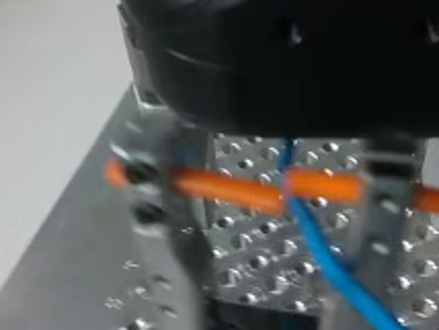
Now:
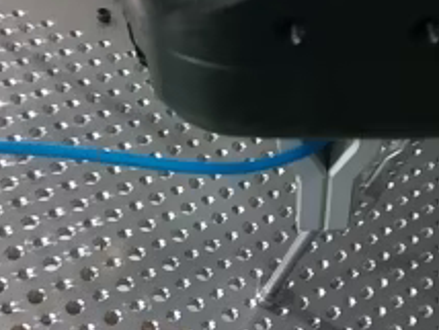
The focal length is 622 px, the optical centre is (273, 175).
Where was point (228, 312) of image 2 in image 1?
out of view
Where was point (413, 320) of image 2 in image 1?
out of view
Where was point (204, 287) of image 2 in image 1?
out of view
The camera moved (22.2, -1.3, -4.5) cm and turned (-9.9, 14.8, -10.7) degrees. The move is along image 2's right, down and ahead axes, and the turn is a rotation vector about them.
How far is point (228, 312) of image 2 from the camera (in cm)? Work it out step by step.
Same point in image 1: out of view, so can't triangulate
Estimated depth ≈ 35.2 cm
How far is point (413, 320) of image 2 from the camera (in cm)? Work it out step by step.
Same point in image 1: out of view, so can't triangulate
Estimated depth ≈ 38.3 cm
